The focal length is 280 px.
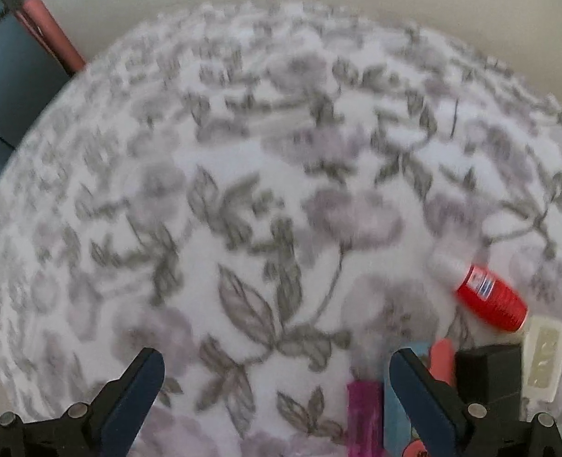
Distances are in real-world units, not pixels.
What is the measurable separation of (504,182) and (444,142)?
2.33 inches

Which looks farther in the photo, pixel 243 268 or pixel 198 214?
pixel 198 214

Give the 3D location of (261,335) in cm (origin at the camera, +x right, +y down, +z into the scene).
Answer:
(-1.2, 6.5, 16.3)

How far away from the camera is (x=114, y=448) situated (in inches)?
2.06

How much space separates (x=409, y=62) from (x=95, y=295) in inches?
15.15

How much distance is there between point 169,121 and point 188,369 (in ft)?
0.79

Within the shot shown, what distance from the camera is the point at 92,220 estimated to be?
0.23 metres

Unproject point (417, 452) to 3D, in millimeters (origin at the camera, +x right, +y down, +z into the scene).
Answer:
(75, 114, 101)

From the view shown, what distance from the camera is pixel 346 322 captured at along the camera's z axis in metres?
0.16

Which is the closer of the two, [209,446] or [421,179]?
[209,446]

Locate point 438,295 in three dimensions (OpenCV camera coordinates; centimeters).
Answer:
(9.9, 3.9, 15.4)

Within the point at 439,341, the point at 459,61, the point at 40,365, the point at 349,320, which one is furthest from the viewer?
the point at 459,61

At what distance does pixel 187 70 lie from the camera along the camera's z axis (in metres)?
0.32

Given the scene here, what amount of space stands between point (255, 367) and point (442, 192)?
6.86 inches

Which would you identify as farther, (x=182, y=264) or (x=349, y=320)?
(x=182, y=264)

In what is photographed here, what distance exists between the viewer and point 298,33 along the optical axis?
307mm

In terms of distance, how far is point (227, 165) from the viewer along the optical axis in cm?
21.8

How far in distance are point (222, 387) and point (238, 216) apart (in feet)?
0.38

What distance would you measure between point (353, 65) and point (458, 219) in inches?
7.56

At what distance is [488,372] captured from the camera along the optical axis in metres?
0.10

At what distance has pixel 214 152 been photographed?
8.62 inches

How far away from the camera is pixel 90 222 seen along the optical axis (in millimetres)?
234

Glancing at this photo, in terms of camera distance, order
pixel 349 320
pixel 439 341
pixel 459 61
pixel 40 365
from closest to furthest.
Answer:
pixel 439 341 → pixel 349 320 → pixel 40 365 → pixel 459 61
